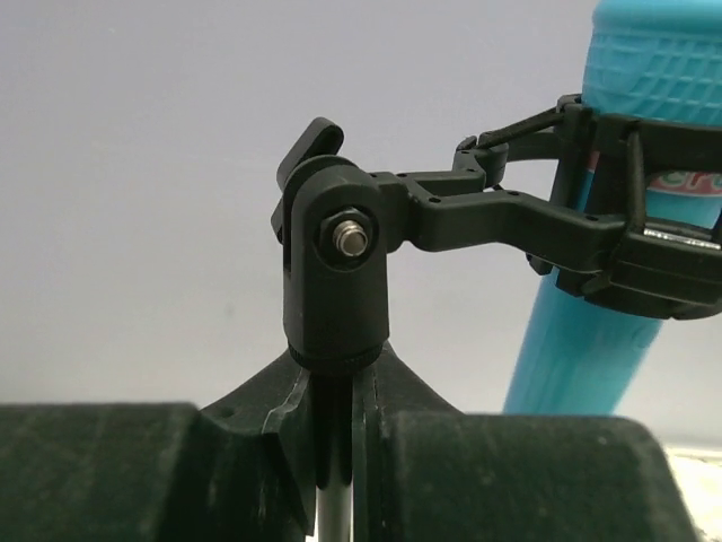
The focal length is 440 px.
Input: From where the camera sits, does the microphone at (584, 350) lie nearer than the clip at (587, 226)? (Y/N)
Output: N
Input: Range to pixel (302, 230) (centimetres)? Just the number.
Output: 7.8
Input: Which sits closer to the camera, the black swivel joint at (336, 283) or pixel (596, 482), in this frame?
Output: pixel (596, 482)
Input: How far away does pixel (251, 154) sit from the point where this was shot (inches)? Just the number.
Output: 9.2
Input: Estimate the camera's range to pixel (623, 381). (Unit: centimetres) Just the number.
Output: 13.0
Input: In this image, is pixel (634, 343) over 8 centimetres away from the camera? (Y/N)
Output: Y
